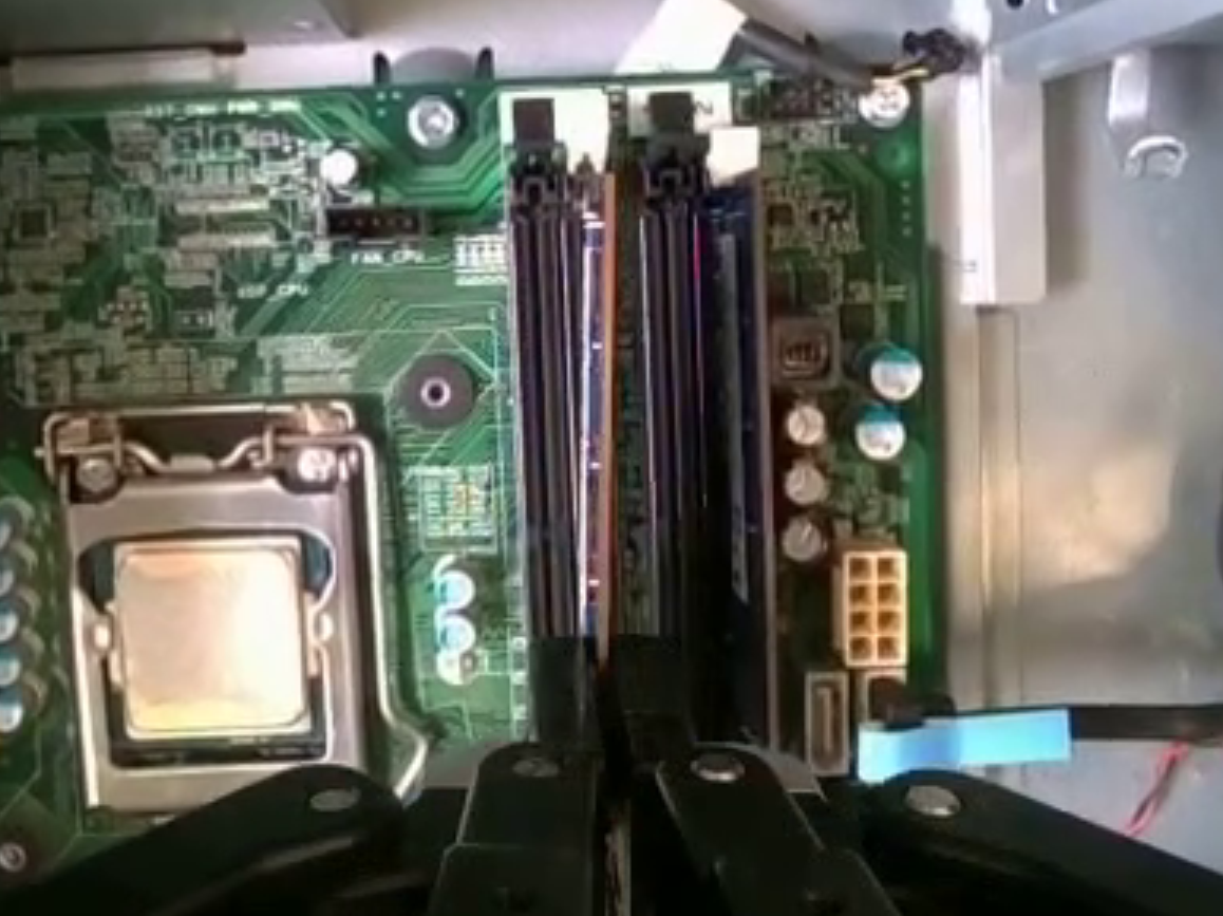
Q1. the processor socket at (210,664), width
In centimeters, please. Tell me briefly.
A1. The width of the processor socket at (210,664) is 3.1 cm.

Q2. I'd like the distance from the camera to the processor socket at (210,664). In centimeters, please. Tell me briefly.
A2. The distance from the camera to the processor socket at (210,664) is 20.1 cm.

